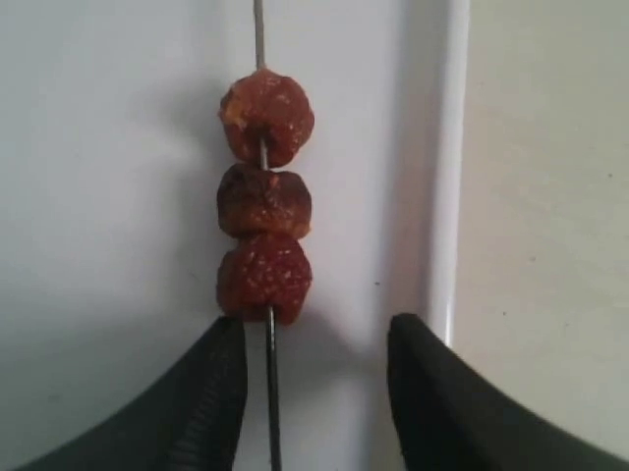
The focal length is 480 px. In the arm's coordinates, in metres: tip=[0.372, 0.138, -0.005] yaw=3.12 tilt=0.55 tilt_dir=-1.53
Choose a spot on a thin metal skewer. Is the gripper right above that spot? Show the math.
Thin metal skewer: at (269, 347)
Where the gripper would land: (318, 348)
Gap right in the picture ~ -0.012 m
Gap up in the picture ~ 0.001 m
Picture right, in the arm's axes = (cos(yaw), sin(yaw)) = (cos(3.12), sin(3.12)) = (-1.000, 0.022)
Picture up, in the arm's axes = (-sin(yaw), cos(yaw)) = (-0.022, -1.000)
Move = gap right * picture right + gap up * picture up = -0.012 * (-1.000, 0.022) + 0.001 * (-0.022, -1.000) = (0.012, -0.001) m
New position = tip + move = (0.372, 0.138) + (0.012, -0.001) = (0.384, 0.137) m
Distance to move = sqrt(0.012**2 + (-0.001)**2) = 0.012 m
Lined up (within 0.02 m)? 0.012 < 0.02, so yes
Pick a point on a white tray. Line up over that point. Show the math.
White tray: at (114, 161)
Where the gripper would land: (318, 348)
Gap right in the picture ~ -0.063 m
Gap up in the picture ~ 0.054 m
Picture right, in the arm's axes = (cos(yaw), sin(yaw)) = (cos(3.12), sin(3.12)) = (-1.000, 0.022)
Picture up, in the arm's axes = (-sin(yaw), cos(yaw)) = (-0.022, -1.000)
Move = gap right * picture right + gap up * picture up = -0.063 * (-1.000, 0.022) + 0.054 * (-0.022, -1.000) = (0.062, -0.055) m
New position = tip + move = (0.372, 0.138) + (0.062, -0.055) = (0.434, 0.083) m
Distance to move = sqrt(0.062**2 + (-0.055)**2) = 0.083 m
Already lined up (within 0.02 m)? 0.083 >= 0.02, so no
